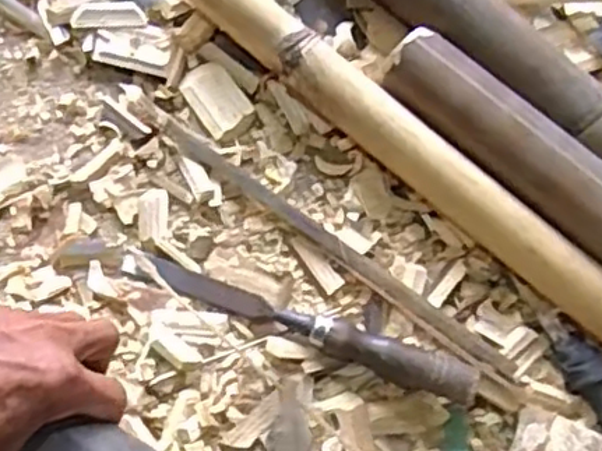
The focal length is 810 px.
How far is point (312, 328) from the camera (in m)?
0.531
